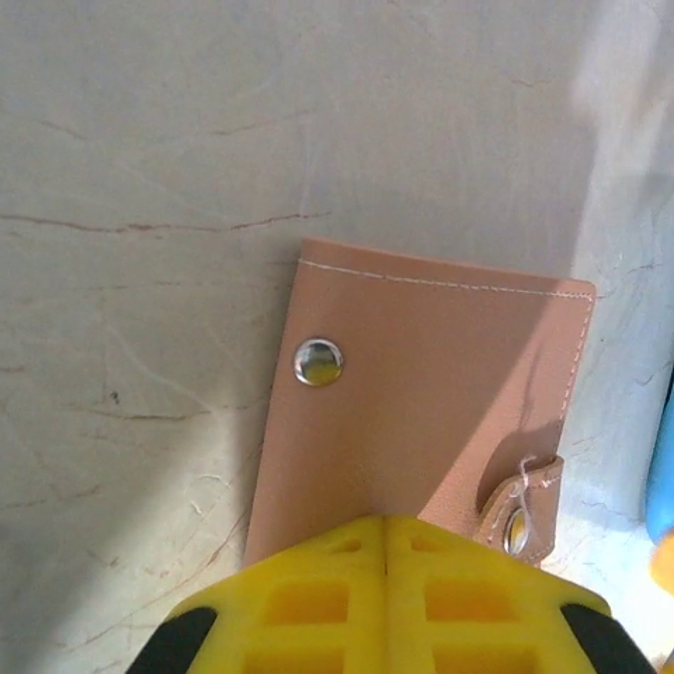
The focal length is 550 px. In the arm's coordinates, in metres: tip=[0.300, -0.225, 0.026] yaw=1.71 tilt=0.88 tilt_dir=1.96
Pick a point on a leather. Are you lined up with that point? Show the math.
Leather: at (451, 392)
Going straight down, the gripper lands at: (340, 524)
Gap right in the image ≈ 0.013 m
Gap up in the image ≈ 0.024 m
Image right, in the arm's axes = (cos(yaw), sin(yaw)) = (cos(1.71), sin(1.71)) = (-0.139, 0.990)
Image up, in the arm's axes = (-sin(yaw), cos(yaw)) = (-0.990, -0.139)
Move = gap right · image right + gap up · image up = 0.013 · (-0.139, 0.990) + 0.024 · (-0.990, -0.139) = (-0.026, 0.010) m
Goal = tip + move = (0.300, -0.225) + (-0.026, 0.010) = (0.274, -0.215) m
Length of the move = √((-0.026)² + 0.010²) = 0.028 m
Lined up (within 0.02 m)? 0.028 ≥ 0.02, so no
